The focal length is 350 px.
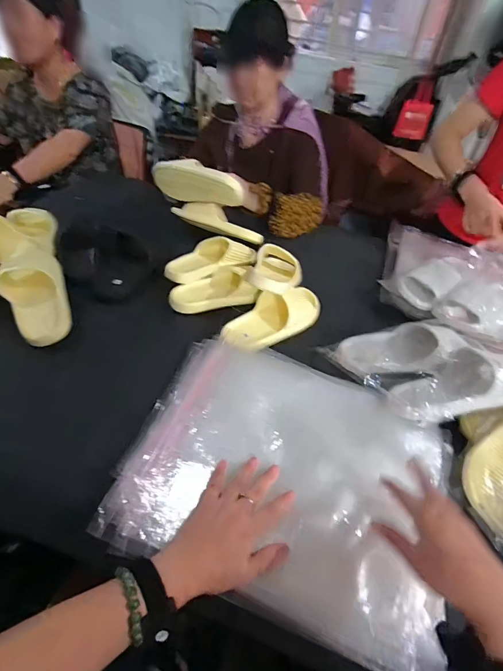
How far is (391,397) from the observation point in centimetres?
54.8

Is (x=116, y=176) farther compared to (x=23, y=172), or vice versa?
(x=116, y=176)

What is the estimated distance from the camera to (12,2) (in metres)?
1.047

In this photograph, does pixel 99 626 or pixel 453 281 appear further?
pixel 453 281

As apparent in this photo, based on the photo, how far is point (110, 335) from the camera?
2.374 ft

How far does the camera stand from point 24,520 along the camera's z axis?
2.028 feet

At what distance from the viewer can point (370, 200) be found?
5.220 feet

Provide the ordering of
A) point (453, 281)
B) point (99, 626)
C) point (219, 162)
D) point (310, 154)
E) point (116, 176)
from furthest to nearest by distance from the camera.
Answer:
point (116, 176) > point (219, 162) > point (310, 154) > point (453, 281) > point (99, 626)

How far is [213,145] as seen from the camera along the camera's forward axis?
1.138 meters

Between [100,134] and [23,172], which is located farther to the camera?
[100,134]

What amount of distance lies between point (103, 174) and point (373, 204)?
1.154 meters

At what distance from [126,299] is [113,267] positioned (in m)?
0.092

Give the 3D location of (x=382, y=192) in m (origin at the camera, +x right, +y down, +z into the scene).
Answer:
(0.567, -0.617, 1.528)

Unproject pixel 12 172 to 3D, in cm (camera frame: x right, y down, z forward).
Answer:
(-75.2, -51.2, 111.1)

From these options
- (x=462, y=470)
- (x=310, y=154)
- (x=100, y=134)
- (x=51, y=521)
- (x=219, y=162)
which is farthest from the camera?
(x=100, y=134)

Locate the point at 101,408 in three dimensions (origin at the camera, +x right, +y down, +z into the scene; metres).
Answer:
(-0.307, 0.149, 0.724)

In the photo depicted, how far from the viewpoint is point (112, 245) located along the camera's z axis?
79.0 centimetres

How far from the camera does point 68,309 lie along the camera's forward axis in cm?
68.1

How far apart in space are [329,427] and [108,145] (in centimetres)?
137.4

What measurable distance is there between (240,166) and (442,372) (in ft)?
2.957

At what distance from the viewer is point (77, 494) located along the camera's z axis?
2.255 ft

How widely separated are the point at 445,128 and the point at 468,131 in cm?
6.1

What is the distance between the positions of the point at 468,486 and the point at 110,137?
5.082 feet
